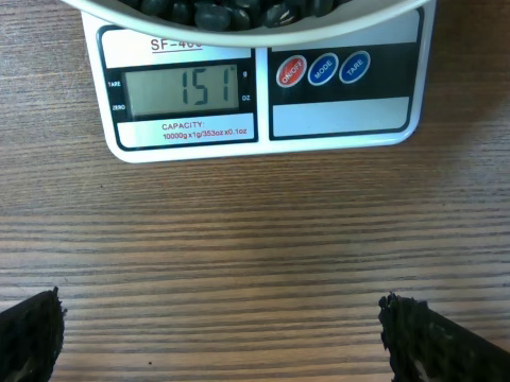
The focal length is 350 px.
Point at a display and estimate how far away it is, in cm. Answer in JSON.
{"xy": [185, 89], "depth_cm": 15.8}
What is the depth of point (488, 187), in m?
0.193
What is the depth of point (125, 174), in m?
0.188
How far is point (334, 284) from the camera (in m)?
0.208
